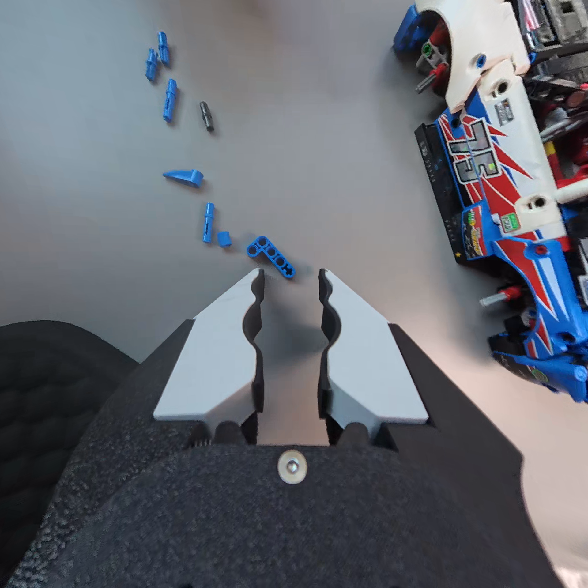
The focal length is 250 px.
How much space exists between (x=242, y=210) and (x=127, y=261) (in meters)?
0.075

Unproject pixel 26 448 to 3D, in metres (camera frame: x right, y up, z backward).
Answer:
(-0.129, -0.074, -0.119)

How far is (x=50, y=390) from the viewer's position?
0.400 feet

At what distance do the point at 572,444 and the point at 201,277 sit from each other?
282mm

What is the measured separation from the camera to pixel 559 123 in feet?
0.403

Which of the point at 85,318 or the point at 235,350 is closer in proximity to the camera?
the point at 235,350

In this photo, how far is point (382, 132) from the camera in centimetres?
17.0

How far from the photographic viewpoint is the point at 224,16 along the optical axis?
0.160 metres

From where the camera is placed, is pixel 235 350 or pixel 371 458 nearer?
pixel 371 458

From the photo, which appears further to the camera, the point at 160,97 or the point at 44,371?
the point at 160,97

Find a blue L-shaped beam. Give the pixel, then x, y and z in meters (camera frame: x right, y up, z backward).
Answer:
(271, 257), at (-0.014, 0.022, -0.150)

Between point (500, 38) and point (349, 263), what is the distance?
0.138 meters

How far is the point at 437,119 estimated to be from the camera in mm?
166

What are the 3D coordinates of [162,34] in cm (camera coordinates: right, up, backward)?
(-7.9, 15.5, -14.7)

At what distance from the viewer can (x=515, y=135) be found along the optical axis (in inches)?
5.17

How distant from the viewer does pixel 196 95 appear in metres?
0.156

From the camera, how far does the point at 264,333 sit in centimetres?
15.5

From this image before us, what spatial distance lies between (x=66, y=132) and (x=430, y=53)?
231 millimetres
